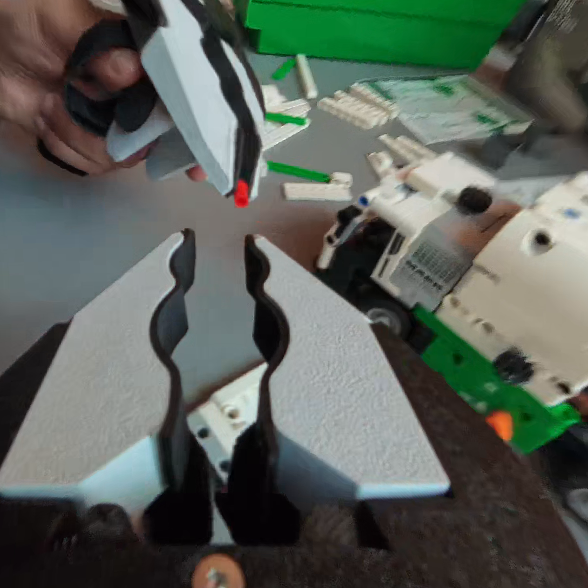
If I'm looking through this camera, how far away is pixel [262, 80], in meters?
approximately 0.419 meters
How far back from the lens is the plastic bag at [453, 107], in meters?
approximately 0.463 meters
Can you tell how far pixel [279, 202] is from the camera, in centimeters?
approximately 30.3 centimeters
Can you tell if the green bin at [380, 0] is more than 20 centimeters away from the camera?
yes
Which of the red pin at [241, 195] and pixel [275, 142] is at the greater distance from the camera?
pixel [275, 142]
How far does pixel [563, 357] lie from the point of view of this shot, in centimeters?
approximately 17.7 centimeters
